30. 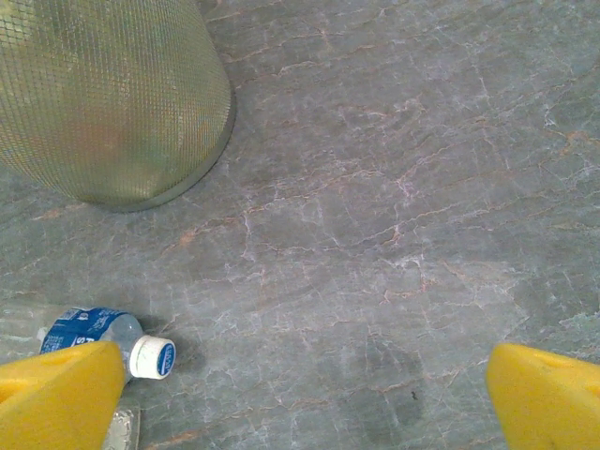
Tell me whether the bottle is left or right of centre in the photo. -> Left.
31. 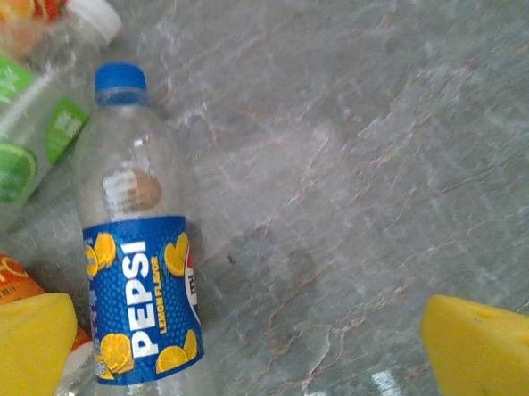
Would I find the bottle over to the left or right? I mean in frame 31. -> Left.
